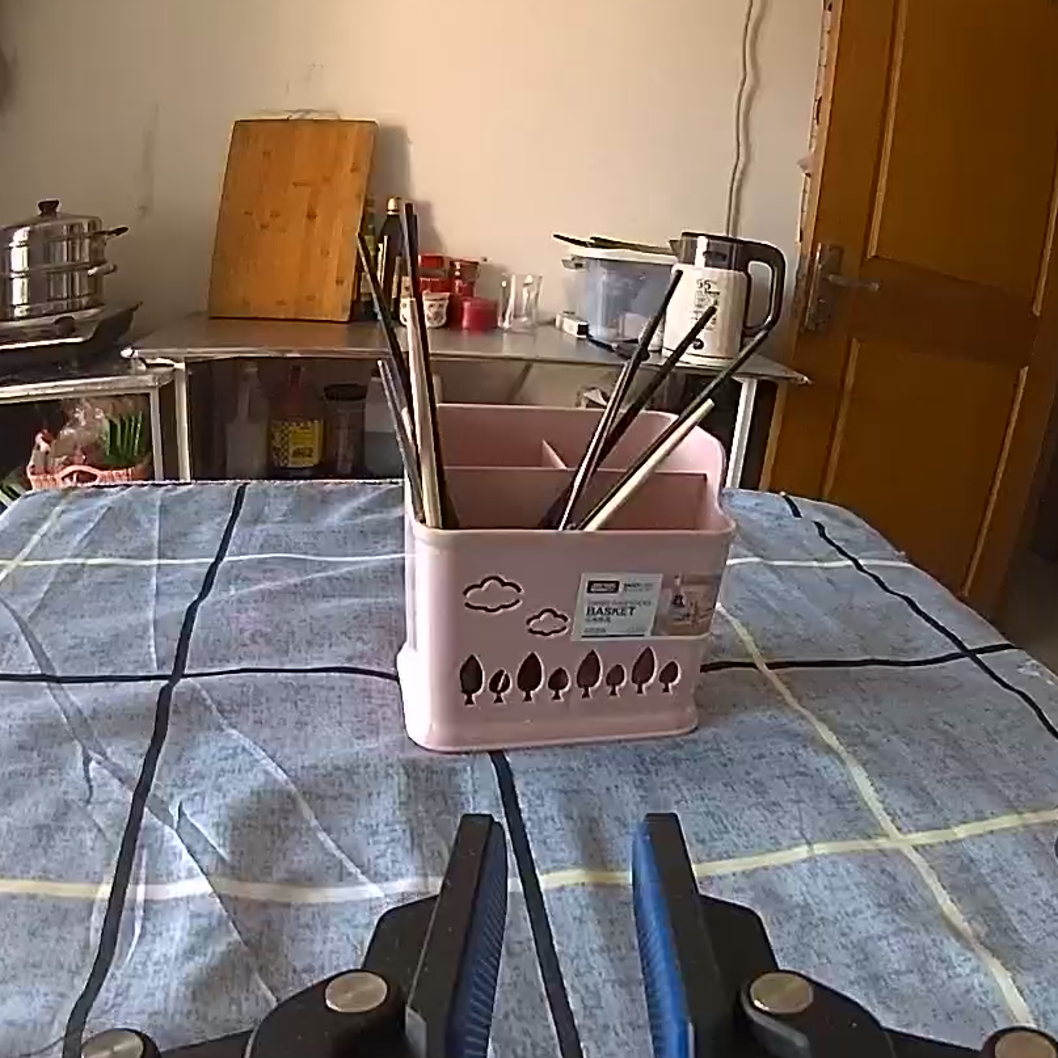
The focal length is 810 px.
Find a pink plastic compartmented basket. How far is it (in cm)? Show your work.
Position in the image: (538, 637)
Edges: (407, 573), (717, 592)
Size in the image = √((717 − 407)² + (592 − 573)²) = 311 px
Real size ≈ 14.3 cm
Distance from the camera = focal length × real size ÷ size in the image = 810 × 14.3 ÷ 311 = 37.2 cm
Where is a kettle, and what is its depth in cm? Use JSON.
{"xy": [713, 270], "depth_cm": 129.9}
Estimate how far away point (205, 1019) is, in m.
0.221
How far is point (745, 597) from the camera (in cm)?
55.1
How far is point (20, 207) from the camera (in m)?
1.267
